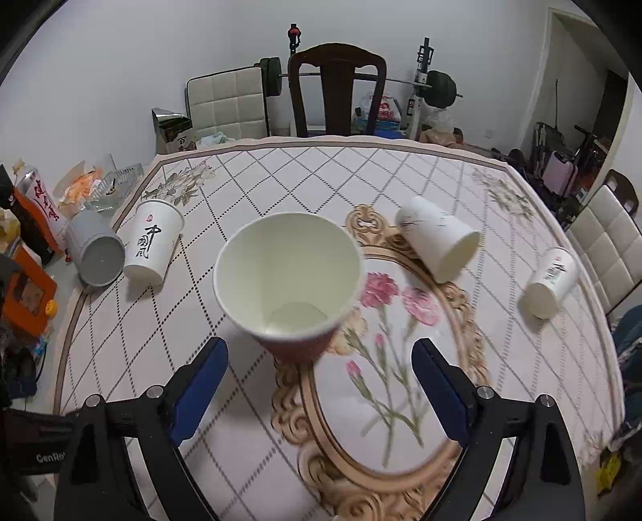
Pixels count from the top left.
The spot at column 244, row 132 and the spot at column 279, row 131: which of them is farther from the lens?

spot at column 279, row 131

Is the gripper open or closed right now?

The gripper is open, with its two jaws spread well apart.

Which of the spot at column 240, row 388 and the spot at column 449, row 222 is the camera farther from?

spot at column 449, row 222

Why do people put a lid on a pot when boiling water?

The lid traps heat and steam, so the water boils sooner and uses less energy.

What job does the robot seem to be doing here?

It looks like it's picking up or gathering cups on a table, though the exact goal isn't clear.

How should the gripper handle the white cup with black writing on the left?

Grip it gently around the sides, since it looks like a light disposable cup that could crush.

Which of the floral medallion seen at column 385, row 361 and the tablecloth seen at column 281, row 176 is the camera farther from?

tablecloth

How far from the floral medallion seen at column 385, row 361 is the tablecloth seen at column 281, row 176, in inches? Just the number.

12.5

